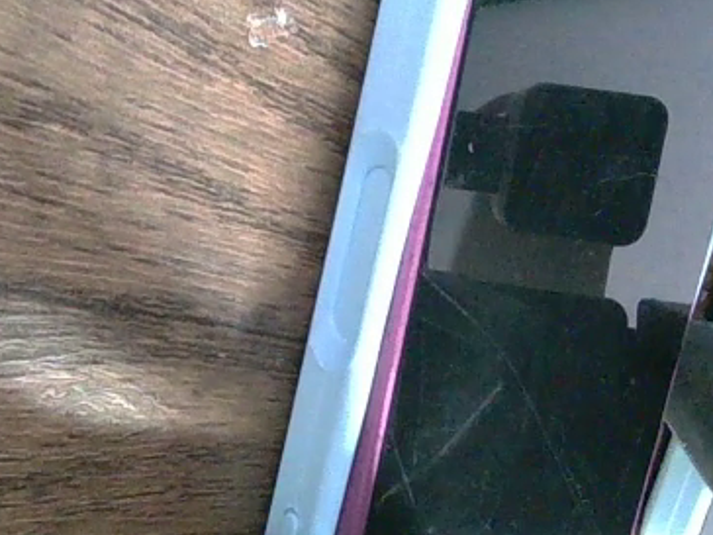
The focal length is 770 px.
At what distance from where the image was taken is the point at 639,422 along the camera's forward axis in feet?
0.416

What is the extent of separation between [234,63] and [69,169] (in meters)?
0.020

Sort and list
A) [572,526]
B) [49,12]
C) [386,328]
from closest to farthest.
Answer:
1. [49,12]
2. [386,328]
3. [572,526]

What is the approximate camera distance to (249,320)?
0.087 meters

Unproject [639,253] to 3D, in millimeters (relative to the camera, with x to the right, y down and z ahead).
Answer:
(42, -2, 115)

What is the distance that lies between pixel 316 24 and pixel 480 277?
35 millimetres

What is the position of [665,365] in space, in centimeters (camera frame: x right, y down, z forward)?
(5.1, 1.6, 12.8)

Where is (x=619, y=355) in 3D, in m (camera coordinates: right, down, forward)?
(0.040, 0.014, 0.118)

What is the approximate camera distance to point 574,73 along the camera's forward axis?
0.096 meters

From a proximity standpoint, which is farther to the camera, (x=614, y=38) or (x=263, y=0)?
(x=614, y=38)

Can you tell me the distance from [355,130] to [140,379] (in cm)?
3.6

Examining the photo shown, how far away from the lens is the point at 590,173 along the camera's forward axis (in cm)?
10.3

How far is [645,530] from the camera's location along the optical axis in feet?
0.574

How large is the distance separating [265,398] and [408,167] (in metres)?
0.033

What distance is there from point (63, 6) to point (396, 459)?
0.195ft

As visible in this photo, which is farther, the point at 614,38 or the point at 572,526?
the point at 572,526

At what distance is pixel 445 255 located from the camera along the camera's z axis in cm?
8.9

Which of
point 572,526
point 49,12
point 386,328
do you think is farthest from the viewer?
point 572,526

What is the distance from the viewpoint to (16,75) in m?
0.064

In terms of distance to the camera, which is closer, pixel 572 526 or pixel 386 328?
pixel 386 328

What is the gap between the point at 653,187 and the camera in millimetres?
113

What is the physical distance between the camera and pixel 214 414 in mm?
87
